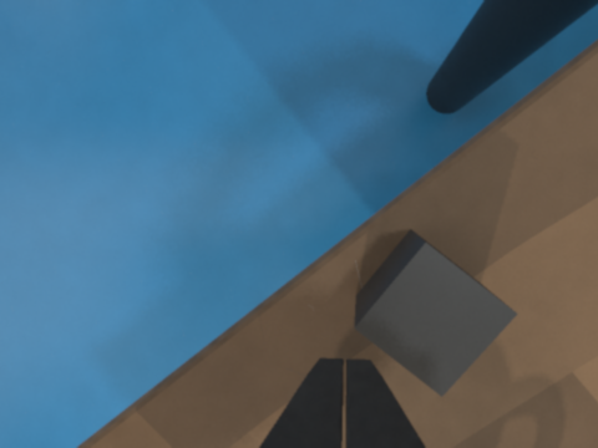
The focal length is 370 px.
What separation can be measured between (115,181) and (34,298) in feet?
1.25

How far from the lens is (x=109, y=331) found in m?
0.98

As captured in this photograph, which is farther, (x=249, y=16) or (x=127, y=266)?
(x=127, y=266)

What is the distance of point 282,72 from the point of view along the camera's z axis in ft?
2.75

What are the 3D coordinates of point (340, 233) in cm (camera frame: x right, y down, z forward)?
(9.8, 2.1, 85.4)

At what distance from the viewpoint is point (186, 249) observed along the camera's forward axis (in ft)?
3.02

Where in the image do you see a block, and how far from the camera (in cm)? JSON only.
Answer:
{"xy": [429, 312], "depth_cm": 12.1}

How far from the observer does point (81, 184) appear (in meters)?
0.95

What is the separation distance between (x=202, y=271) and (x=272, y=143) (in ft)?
1.15

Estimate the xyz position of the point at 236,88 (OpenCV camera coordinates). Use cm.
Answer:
(-14.1, -30.8, 85.9)

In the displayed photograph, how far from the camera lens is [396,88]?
2.622 ft

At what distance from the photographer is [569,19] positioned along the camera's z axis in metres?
0.33

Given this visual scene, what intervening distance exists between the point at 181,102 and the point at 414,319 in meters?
0.88

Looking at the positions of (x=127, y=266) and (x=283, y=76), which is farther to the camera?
(x=127, y=266)

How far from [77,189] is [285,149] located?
524mm

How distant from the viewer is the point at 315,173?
84.9cm

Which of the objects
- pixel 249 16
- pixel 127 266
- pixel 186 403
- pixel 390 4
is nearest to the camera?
pixel 186 403

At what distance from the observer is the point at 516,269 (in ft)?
0.49
